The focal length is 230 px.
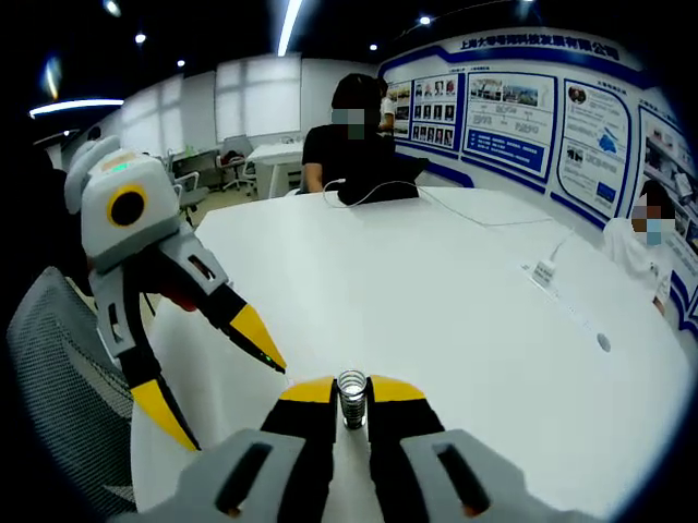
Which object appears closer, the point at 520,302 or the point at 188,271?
the point at 188,271

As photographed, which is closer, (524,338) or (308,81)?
(524,338)

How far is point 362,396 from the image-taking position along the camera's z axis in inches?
4.43

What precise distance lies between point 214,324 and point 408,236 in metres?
0.353

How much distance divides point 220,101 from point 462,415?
4.853m

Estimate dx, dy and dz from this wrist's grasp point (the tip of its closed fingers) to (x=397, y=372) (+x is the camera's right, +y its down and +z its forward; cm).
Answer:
(3.6, 3.1, 6.4)

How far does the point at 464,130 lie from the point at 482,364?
2901 millimetres

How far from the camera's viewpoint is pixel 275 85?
304.1 cm

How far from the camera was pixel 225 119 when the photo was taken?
10.070 feet

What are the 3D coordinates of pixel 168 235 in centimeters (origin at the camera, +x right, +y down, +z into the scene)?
(-13.4, -2.4, 12.6)

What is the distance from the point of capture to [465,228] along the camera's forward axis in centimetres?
46.1

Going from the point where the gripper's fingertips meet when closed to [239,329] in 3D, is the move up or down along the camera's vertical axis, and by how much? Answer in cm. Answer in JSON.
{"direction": "up", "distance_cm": 2.5}

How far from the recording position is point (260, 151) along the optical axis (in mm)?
2009

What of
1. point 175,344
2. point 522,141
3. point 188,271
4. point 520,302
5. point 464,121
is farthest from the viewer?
point 464,121

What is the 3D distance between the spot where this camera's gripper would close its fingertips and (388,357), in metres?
0.086

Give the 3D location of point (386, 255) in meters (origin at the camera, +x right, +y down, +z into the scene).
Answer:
(0.052, -0.021, 0.355)

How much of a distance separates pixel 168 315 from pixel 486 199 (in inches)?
35.47

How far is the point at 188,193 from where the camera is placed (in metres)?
1.726

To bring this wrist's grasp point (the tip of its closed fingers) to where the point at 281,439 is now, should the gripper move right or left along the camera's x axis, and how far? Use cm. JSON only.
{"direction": "left", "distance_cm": 2.5}

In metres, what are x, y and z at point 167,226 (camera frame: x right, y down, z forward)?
(-0.129, -0.030, 0.120)

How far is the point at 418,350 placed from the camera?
0.210 metres

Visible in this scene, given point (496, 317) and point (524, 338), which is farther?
point (496, 317)

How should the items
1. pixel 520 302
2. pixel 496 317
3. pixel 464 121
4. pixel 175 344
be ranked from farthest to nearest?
pixel 464 121 → pixel 520 302 → pixel 496 317 → pixel 175 344

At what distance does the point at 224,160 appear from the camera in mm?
3271

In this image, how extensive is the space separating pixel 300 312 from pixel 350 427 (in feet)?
0.459

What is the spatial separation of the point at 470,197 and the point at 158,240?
2.642 feet

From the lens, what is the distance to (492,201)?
68.8 cm
